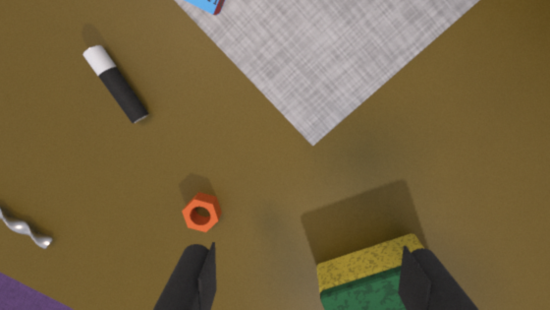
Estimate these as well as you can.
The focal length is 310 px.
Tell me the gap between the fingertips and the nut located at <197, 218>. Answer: approx. 0.107 m
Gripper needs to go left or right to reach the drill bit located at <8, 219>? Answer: left
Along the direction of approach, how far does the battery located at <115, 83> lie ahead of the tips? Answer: approx. 0.077 m
